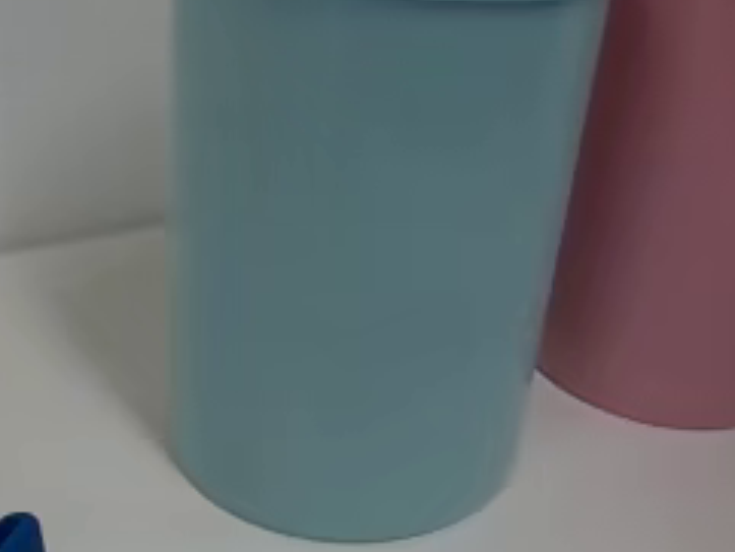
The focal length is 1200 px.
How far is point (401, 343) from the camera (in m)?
0.40
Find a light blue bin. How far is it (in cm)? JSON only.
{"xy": [370, 150], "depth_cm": 37.1}
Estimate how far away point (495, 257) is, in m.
0.41
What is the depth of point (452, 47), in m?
0.36
